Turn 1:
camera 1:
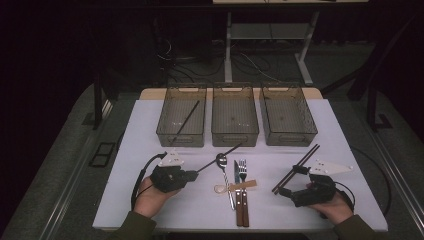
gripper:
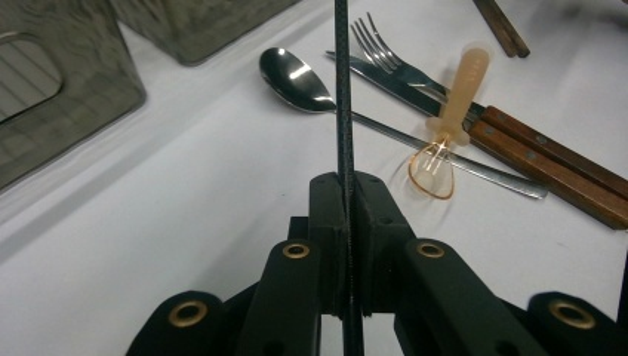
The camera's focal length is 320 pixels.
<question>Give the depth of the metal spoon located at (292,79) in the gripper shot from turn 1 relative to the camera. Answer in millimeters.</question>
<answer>Roughly 190 mm.</answer>
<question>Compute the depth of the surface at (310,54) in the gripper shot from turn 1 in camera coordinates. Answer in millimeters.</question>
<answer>Roughly 227 mm.</answer>
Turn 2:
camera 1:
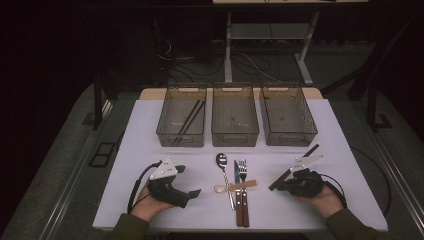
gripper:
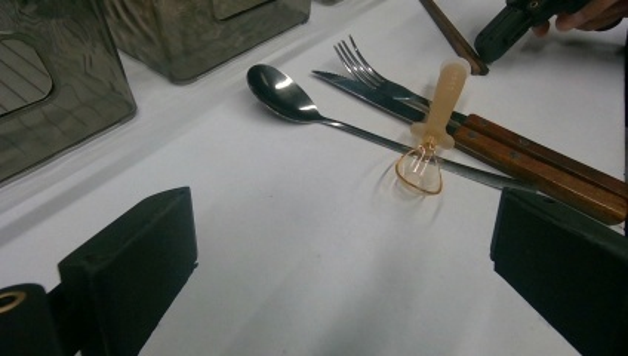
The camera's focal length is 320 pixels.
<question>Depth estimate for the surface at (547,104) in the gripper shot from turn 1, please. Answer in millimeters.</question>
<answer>Roughly 229 mm.</answer>
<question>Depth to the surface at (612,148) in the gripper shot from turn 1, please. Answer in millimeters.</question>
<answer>Roughly 213 mm.</answer>
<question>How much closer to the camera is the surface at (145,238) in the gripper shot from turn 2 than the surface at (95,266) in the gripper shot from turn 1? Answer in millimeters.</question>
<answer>76 mm.</answer>
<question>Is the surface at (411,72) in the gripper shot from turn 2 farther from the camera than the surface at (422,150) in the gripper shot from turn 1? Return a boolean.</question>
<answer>True</answer>
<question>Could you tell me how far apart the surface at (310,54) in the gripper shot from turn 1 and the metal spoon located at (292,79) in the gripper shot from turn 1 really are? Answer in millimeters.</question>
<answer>Roughly 48 mm.</answer>
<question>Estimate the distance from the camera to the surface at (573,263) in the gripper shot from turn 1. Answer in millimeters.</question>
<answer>Roughly 167 mm.</answer>
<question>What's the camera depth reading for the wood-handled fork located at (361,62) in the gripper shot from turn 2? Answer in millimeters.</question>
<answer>Roughly 250 mm.</answer>
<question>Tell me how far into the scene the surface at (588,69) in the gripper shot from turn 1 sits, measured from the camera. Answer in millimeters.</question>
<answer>Roughly 256 mm.</answer>
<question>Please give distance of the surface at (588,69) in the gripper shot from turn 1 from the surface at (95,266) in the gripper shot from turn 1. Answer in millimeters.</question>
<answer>Roughly 360 mm.</answer>
